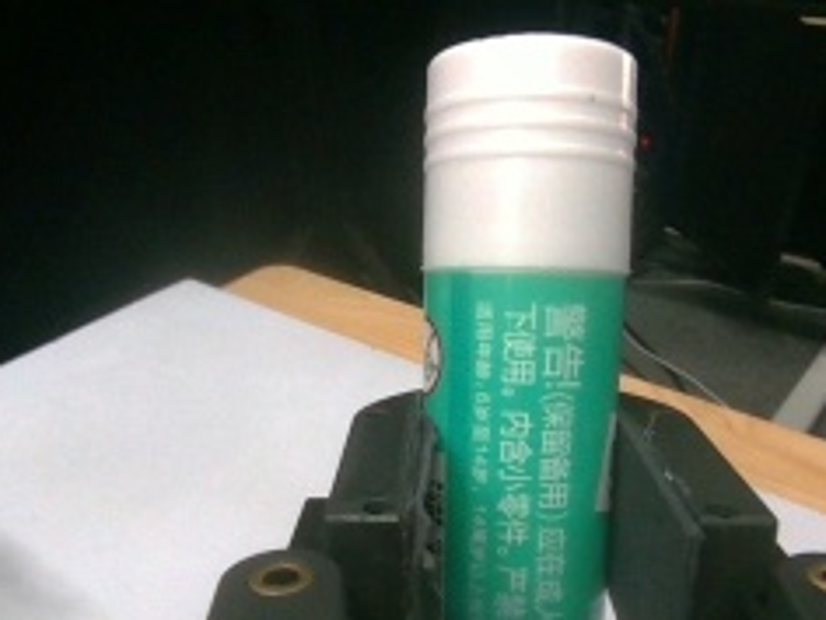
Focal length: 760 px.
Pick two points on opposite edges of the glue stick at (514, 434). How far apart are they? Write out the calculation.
Actual span ~ 2.1 cm
Opposite edges: (438, 432), (609, 438)
Span in pixels = sqrt((609 - 438)**2 + (438 - 432)**2) = 171 px
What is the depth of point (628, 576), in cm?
9.0
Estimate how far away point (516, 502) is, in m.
0.090
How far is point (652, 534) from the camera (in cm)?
8.2
